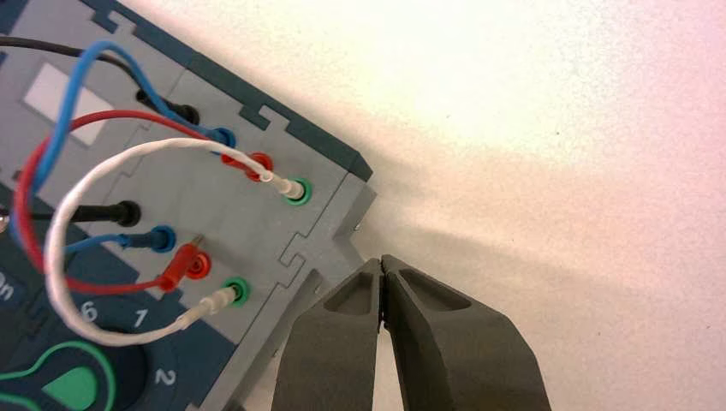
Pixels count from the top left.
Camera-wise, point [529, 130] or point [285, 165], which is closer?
point [285, 165]

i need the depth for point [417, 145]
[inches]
9.9

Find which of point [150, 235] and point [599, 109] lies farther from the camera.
point [599, 109]

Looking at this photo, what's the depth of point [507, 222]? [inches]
9.5

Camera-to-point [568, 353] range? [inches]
9.2

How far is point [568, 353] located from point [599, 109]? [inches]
6.3

